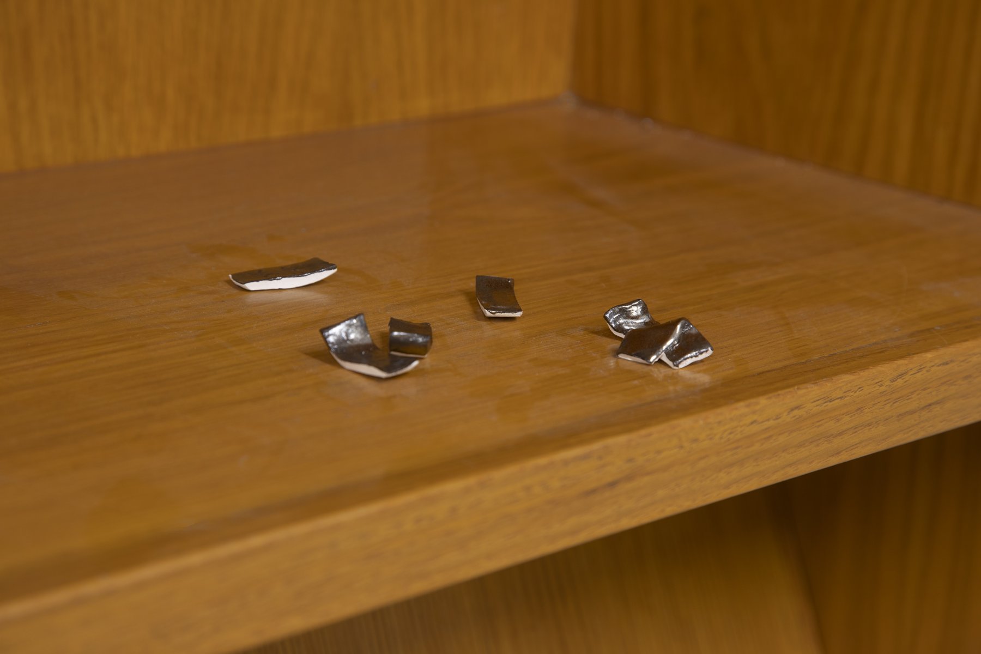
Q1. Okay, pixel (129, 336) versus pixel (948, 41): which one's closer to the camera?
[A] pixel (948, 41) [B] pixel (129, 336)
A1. B

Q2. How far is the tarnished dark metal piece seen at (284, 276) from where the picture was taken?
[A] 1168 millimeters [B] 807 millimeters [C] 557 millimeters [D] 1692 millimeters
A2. B

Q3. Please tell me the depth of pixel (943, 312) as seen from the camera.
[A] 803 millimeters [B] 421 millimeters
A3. A

